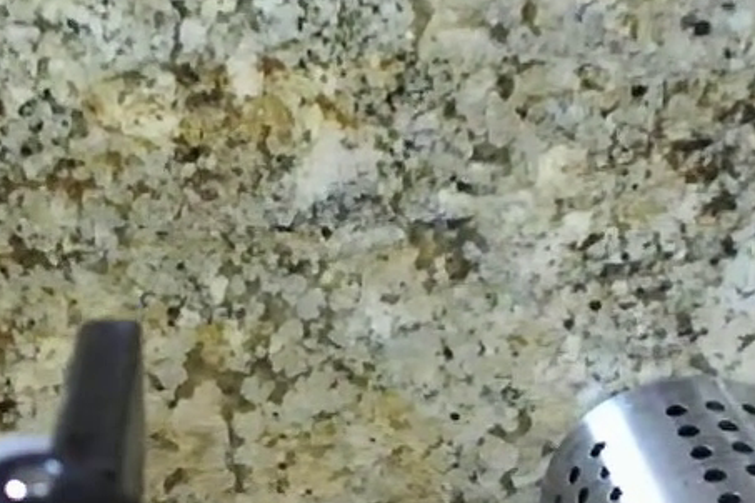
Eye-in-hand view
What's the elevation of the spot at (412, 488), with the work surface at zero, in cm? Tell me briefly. Its height is 0.0 centimetres.
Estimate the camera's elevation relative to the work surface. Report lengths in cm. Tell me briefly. The camera is at 45.4 centimetres.
